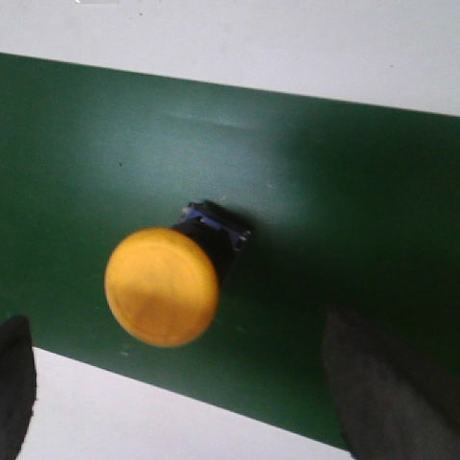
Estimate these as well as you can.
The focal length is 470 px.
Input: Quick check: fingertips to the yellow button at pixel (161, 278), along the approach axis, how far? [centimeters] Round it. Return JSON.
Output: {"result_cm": 3}
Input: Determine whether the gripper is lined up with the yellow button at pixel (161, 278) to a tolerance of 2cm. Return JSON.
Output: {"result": true}
